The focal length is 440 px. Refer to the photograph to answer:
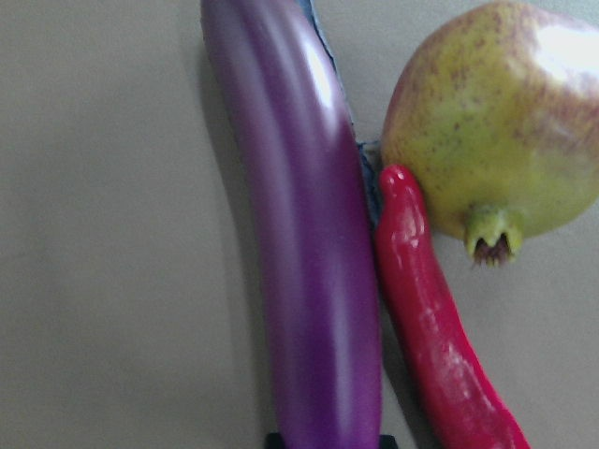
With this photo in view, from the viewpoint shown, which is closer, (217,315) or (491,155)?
(491,155)

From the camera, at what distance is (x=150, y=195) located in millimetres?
173

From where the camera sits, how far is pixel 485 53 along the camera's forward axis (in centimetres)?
12.3

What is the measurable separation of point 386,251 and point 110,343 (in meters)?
0.107

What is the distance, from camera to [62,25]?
7.01 inches

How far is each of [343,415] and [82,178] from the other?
0.131 metres

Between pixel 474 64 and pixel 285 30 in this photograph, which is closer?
pixel 474 64

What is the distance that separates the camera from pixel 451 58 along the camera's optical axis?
12.8cm

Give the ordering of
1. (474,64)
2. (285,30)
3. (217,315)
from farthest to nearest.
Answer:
(217,315)
(285,30)
(474,64)

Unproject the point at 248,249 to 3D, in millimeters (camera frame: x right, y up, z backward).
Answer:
(-21, -9, -174)

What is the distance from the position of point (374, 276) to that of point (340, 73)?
9.3 cm

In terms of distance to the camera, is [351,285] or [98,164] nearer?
[351,285]

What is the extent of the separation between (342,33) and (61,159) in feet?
0.423

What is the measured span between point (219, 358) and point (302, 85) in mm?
105

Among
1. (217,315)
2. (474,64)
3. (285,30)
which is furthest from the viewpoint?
(217,315)

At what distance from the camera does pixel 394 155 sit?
0.144 metres

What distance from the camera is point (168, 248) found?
17.0cm

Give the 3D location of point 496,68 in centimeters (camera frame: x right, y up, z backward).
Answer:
(5.4, 4.4, -12.0)

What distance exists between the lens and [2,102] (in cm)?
17.1

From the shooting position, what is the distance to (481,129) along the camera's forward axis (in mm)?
122

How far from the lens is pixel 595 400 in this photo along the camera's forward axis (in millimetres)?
181

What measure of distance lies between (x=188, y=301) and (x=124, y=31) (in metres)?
0.115

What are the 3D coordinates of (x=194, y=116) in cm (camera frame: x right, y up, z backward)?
(-4.3, 4.6, -17.9)
